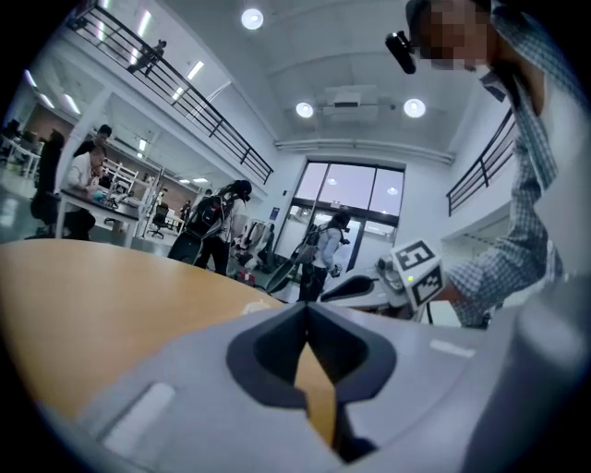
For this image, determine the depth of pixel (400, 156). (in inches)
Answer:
120.2 inches
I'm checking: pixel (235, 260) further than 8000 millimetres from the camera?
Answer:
No
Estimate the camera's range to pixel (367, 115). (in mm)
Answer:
2683 millimetres
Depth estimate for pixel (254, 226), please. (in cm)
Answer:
368.8 centimetres
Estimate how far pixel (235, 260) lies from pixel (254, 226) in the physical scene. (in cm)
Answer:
104.9 centimetres
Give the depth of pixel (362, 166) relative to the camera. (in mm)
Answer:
3782 millimetres
